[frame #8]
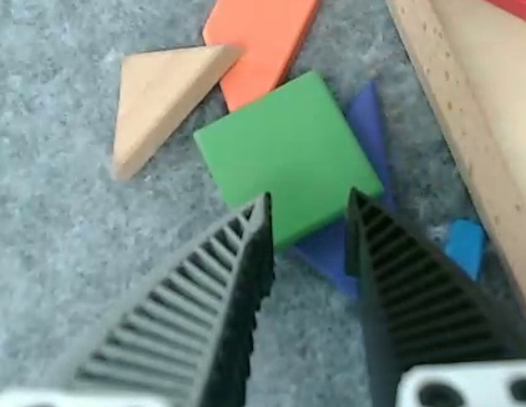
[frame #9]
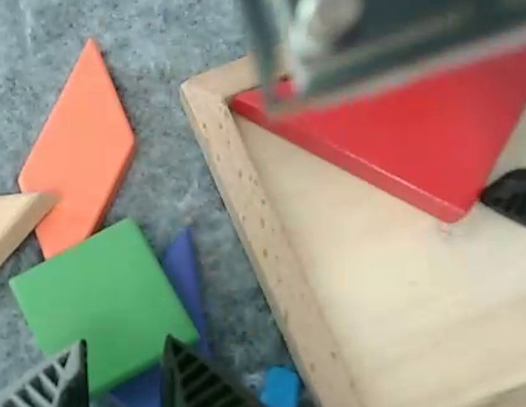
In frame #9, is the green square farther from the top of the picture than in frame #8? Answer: Yes.
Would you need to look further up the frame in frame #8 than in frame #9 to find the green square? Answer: Yes.
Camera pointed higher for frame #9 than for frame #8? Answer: Yes.
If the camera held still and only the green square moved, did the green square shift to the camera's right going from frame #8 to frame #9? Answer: No.
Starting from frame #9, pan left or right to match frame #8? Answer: Left.
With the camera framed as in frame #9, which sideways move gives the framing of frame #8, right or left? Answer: Left.
